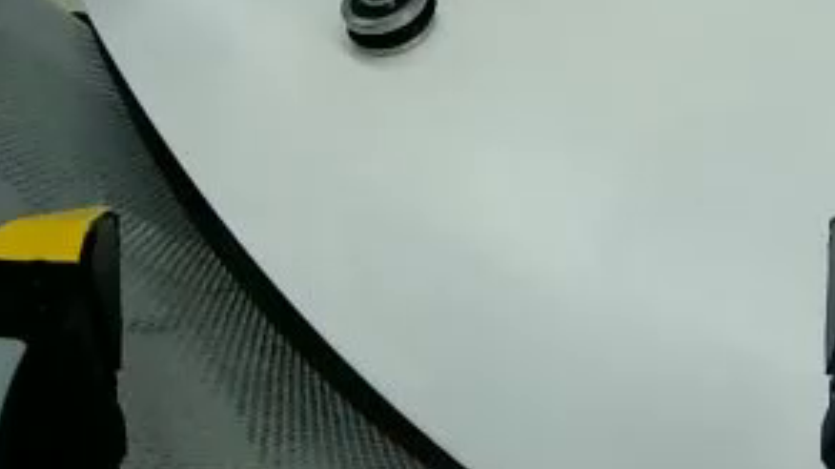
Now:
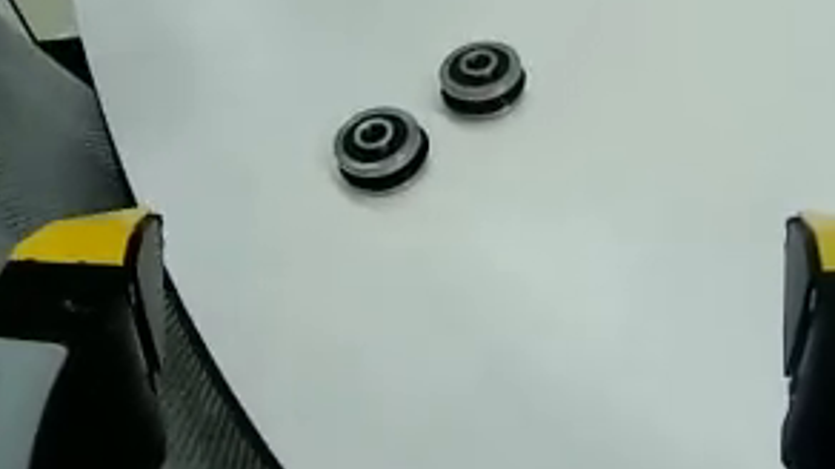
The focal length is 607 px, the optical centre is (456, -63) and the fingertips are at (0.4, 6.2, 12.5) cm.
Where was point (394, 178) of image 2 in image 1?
[403, 33]
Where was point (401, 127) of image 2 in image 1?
out of view
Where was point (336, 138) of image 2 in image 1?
[343, 1]
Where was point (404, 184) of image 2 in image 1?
[413, 40]
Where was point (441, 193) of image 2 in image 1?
[451, 46]
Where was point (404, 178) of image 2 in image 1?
[413, 34]
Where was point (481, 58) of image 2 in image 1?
out of view
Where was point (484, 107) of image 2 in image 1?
out of view
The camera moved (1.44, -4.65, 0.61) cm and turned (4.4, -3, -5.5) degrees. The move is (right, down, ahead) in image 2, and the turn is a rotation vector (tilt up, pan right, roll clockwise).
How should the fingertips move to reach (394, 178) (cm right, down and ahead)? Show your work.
In image 1: (403, 33)
Lens distortion: too large to triangulate
Depth ≈ 25.4 cm
Right of the camera ≈ -2.8 cm
Down from the camera ≈ 10.7 cm
From the fingertips = (right, down, depth) − fingertips = (-2.8, 10.7, 25.4) − (0.4, 6.2, 12.5) = (-3.2, 4.5, 12.9) cm
Between the fingers? no
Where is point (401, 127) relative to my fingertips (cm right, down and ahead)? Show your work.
In image 1: out of view, so can't triangulate
Depth ≈ 26.9 cm
Right of the camera ≈ -2.5 cm
Down from the camera ≈ 8.7 cm
From the fingertips = (right, down, depth) − fingertips = (-2.5, 8.7, 26.9) − (0.4, 6.2, 12.5) = (-2.9, 2.5, 14.4) cm
Between the fingers? no
